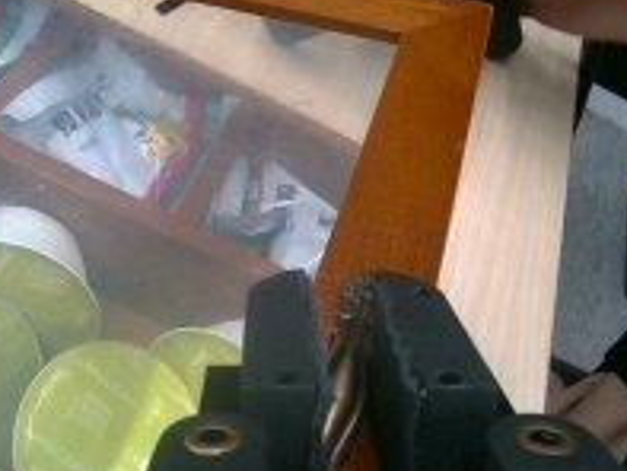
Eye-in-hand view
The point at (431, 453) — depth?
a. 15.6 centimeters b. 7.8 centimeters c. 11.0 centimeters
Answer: b. 7.8 centimeters
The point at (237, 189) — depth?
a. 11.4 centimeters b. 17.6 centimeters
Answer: b. 17.6 centimeters
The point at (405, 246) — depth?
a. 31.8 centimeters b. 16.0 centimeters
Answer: b. 16.0 centimeters
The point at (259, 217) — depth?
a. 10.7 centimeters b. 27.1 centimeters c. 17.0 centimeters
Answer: c. 17.0 centimeters
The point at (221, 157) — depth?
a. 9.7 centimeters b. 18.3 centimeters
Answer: b. 18.3 centimeters
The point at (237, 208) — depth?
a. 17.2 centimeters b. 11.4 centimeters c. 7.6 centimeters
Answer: a. 17.2 centimeters
